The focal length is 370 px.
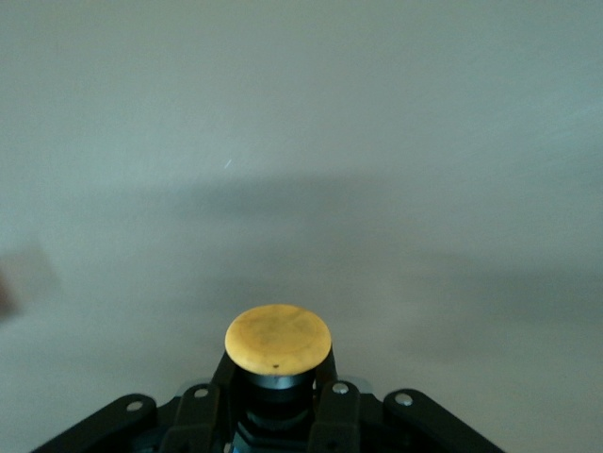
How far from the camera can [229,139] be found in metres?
0.279

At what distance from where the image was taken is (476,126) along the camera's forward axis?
236 mm

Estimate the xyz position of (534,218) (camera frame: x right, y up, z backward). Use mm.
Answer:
(150, 6, -235)

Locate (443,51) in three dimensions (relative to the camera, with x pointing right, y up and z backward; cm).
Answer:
(9.0, 11.4, -23.3)

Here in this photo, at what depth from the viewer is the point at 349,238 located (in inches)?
10.65

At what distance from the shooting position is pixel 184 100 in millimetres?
282

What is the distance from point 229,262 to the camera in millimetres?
298

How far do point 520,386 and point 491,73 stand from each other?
21.4 cm

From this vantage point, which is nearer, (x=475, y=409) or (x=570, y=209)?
(x=570, y=209)

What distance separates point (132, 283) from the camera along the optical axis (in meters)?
0.327

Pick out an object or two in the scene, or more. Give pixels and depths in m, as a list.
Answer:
- button [278, 338]: 0.139 m

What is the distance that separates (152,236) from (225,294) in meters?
0.082

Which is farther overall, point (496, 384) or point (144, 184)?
point (144, 184)

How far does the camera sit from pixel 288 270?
0.288 metres

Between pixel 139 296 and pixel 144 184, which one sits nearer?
pixel 144 184

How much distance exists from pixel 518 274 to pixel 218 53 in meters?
0.264

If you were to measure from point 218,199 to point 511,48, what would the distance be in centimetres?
22.6

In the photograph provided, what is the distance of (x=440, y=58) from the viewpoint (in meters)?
0.235
